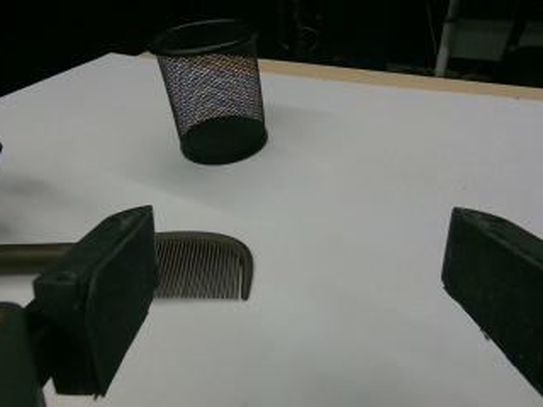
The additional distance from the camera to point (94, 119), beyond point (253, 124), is 4.1 in.
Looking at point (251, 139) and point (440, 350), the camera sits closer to point (440, 350).
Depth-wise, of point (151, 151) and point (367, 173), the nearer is point (367, 173).
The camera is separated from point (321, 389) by 6.7 in.
